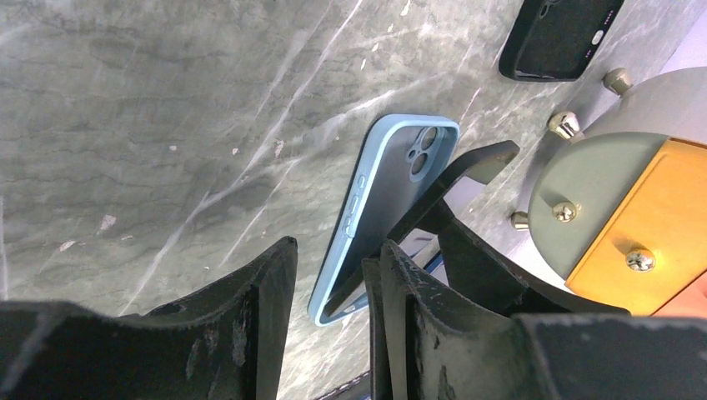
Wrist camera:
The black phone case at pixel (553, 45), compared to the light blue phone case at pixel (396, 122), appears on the right side in the image.
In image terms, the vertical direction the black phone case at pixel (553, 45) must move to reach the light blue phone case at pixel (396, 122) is down.
